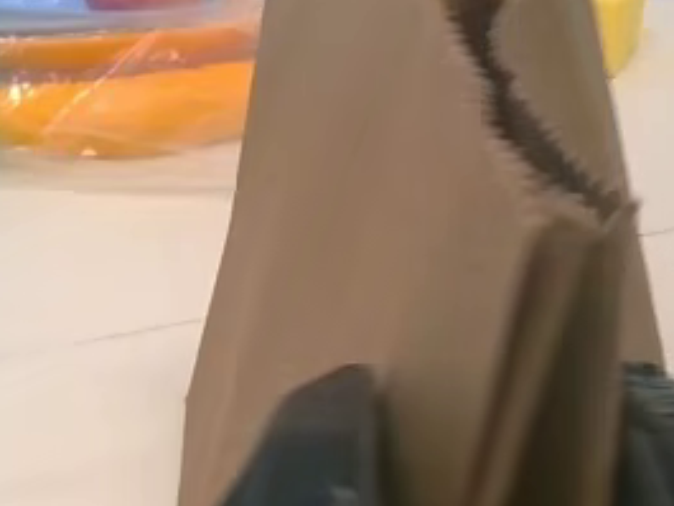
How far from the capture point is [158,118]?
466 millimetres

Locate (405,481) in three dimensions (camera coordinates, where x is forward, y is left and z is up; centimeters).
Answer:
(7.9, -0.5, -1.8)

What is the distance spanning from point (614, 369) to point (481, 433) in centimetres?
1.0

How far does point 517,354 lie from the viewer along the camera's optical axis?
6.9 cm

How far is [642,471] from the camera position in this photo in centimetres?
6.8

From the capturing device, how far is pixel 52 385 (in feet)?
0.986

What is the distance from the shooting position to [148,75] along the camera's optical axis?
1.564 feet

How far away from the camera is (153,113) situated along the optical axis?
1.531ft

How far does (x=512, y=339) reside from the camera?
6.9 centimetres

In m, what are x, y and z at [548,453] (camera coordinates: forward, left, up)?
(0.073, -0.015, -0.015)

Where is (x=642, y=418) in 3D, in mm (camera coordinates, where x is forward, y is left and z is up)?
(72, -22, -12)

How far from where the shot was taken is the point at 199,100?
1.556 ft

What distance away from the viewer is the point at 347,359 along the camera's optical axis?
102 millimetres
